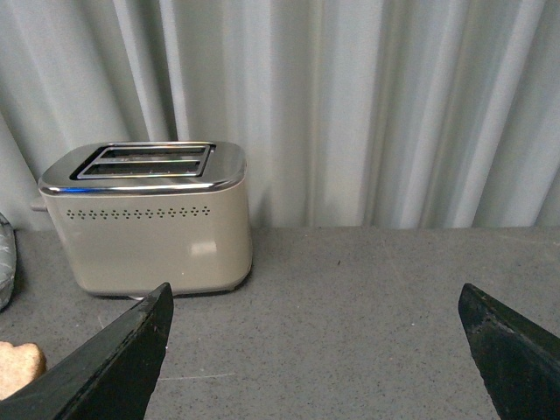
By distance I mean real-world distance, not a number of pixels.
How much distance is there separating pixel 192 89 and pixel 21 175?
1.102 ft

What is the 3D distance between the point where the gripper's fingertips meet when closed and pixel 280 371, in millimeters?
330

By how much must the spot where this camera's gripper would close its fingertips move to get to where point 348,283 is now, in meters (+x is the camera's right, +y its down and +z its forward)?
(0.093, 0.080, 0.417)

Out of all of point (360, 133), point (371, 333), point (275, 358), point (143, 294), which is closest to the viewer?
point (275, 358)

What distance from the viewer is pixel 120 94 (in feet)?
1.84

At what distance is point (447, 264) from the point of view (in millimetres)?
554

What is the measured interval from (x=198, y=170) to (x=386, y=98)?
337mm

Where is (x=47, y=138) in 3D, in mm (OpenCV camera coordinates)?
(-402, -131, 596)

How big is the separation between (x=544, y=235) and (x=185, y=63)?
0.68 m

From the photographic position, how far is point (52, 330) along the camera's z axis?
44.7 cm

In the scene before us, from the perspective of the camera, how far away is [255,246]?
0.60 metres

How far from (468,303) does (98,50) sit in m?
0.59

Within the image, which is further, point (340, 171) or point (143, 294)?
point (340, 171)

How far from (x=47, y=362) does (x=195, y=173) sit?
283mm

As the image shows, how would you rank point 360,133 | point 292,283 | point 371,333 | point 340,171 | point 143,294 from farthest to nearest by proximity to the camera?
point 340,171 > point 360,133 > point 292,283 > point 143,294 > point 371,333

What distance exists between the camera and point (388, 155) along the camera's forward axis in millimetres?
626

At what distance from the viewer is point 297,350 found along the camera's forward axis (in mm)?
415

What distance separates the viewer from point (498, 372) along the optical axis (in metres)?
0.08

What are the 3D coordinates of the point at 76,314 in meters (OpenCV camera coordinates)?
(-0.277, 0.136, 0.469)

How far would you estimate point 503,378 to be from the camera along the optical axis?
8.2 cm

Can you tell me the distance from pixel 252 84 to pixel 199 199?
0.805 ft

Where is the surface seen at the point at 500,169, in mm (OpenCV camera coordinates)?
(396, -81, 623)

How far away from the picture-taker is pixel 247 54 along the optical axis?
53.7 centimetres

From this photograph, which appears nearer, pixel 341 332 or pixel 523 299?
pixel 341 332

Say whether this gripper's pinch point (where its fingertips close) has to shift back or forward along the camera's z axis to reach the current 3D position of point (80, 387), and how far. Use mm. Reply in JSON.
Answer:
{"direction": "back", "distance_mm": 39}

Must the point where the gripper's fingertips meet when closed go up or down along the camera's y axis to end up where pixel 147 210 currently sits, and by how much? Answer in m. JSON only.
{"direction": "up", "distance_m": 0.027}

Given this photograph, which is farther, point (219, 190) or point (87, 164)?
point (87, 164)
